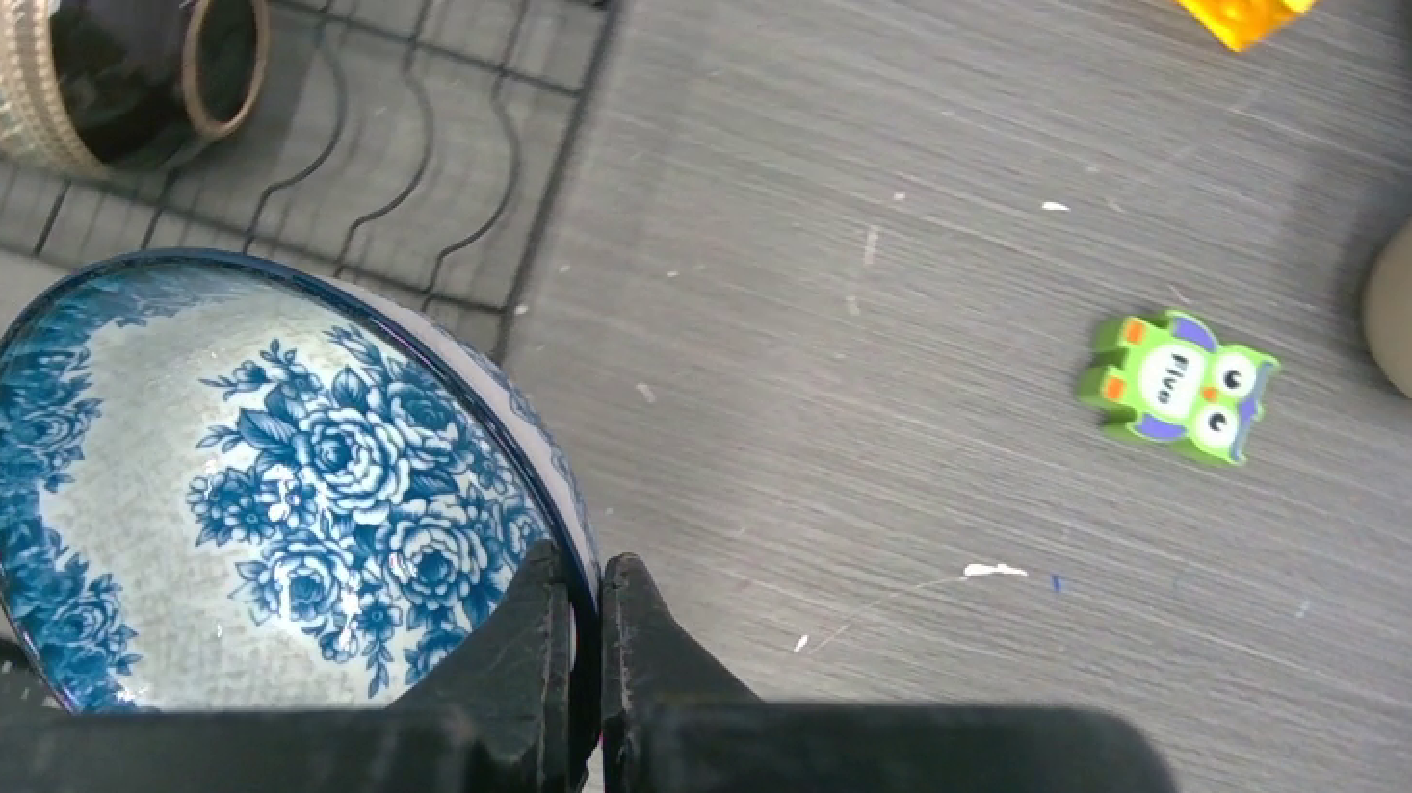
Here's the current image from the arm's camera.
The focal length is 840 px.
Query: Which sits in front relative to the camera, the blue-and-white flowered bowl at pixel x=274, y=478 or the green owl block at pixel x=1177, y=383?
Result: blue-and-white flowered bowl
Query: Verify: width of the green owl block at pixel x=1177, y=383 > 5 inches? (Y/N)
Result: N
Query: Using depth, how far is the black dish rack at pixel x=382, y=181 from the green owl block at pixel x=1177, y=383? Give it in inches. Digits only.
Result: 13.3
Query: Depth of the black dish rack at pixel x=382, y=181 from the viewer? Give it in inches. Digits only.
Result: 13.4
